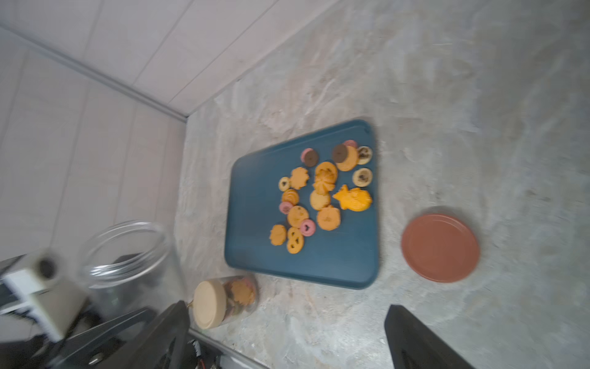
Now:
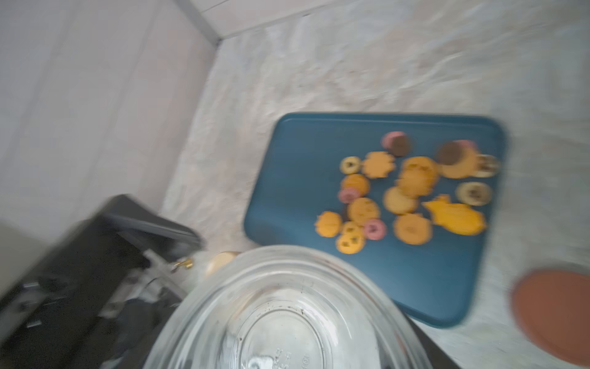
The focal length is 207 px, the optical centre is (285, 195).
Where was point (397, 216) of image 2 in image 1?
[318, 212]
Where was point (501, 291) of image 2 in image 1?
[397, 245]
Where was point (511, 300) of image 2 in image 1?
[403, 249]
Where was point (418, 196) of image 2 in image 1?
[328, 192]
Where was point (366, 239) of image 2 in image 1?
[304, 237]
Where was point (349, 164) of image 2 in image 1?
[283, 183]
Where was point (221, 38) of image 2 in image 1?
[187, 115]
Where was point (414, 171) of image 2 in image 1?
[322, 174]
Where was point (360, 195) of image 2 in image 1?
[294, 204]
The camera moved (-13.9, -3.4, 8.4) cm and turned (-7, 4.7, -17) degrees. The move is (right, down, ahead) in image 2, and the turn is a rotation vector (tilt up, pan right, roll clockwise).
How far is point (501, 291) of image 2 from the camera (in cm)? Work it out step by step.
Same point in image 1: (397, 245)
Lens distortion: small, but non-square pixels can throw off triangulation
Depth: about 24.6 cm
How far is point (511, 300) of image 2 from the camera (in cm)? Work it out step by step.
Same point in image 1: (403, 249)
Lens distortion: small, but non-square pixels can throw off triangulation
Depth: about 23.7 cm
